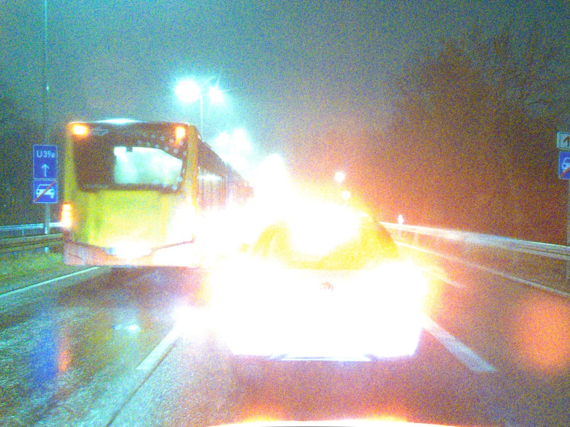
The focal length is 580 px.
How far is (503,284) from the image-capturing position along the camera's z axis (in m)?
11.9

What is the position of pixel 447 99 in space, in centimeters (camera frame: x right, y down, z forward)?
(748, -503, 2619)

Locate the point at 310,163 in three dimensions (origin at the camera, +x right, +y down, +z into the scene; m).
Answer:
(0.22, -0.40, 4.79)

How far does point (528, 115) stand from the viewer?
986 inches

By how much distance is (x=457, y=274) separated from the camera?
13985mm

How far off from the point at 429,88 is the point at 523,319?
20.6 meters

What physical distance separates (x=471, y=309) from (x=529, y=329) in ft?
5.47

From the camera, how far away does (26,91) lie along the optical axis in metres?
15.5

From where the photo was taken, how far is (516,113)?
1002 inches

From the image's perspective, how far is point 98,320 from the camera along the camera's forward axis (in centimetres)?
1075

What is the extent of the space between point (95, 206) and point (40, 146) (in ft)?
20.7

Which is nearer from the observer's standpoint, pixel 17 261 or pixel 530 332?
pixel 530 332

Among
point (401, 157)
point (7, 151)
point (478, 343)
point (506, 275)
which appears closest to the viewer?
point (478, 343)

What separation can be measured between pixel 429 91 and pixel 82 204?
19.9 meters

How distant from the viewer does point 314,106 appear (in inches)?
178

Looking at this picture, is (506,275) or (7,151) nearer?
(506,275)

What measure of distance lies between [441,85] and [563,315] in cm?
1844

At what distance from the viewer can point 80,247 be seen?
10819mm

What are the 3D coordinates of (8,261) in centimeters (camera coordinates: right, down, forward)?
(-651, 107, 1377)

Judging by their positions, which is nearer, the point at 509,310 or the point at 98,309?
the point at 509,310

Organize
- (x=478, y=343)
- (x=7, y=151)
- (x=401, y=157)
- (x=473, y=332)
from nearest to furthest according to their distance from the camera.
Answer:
(x=478, y=343)
(x=473, y=332)
(x=7, y=151)
(x=401, y=157)

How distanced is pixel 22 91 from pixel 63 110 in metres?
1.11

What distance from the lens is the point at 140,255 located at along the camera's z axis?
1080cm
